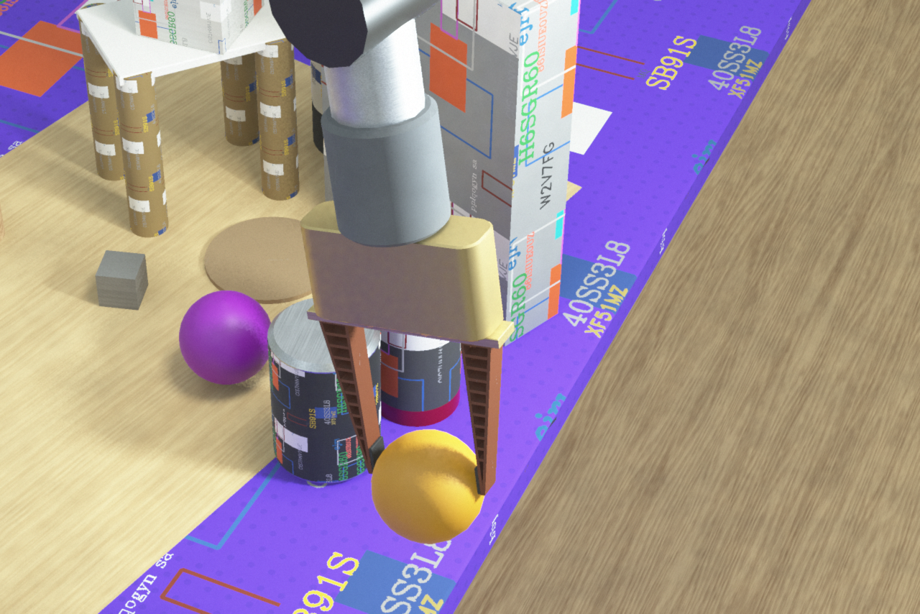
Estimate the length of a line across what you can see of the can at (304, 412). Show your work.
Actual size ≈ 12.1 cm
Edges: (274, 317), (327, 482)
Apparent size = √((327 − 274)² + (482 − 317)²) = 173 px
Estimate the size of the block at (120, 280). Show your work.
Actual size ≈ 4.2 cm
Edges: (118, 308), (124, 251)
Apparent size = √((124 − 118)² + (308 − 251)²) = 57 px
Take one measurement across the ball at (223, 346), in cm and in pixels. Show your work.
Actual size ≈ 6.5 cm
Edges: (221, 384), (227, 291)
Apparent size = √((227 − 221)² + (384 − 291)²) = 93 px
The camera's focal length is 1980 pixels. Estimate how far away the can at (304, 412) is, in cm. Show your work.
Depth = focal length × actual size / apparent size = 1980 × 12.1 / 173 = 138.5 cm
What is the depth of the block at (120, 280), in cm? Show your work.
Depth = focal length × actual size / apparent size = 1980 × 4.2 / 57 = 145.9 cm
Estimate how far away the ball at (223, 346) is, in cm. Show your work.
Depth = focal length × actual size / apparent size = 1980 × 6.5 / 93 = 138.4 cm
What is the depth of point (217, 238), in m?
1.536
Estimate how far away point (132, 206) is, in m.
1.525
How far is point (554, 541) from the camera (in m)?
2.579
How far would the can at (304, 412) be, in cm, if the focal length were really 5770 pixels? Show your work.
Depth = focal length × actual size / apparent size = 5770 × 12.1 / 173 = 403.6 cm
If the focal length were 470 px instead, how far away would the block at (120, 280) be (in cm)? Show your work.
Depth = focal length × actual size / apparent size = 470 × 4.2 / 57 = 34.6 cm
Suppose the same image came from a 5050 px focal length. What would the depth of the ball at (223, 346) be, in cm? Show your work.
Depth = focal length × actual size / apparent size = 5050 × 6.5 / 93 = 353.0 cm
